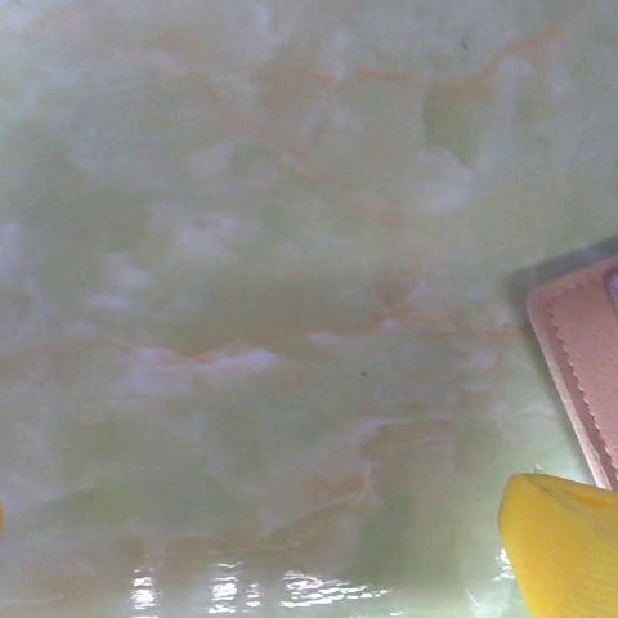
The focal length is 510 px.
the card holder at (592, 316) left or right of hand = right
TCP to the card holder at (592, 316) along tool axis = 31 millimetres
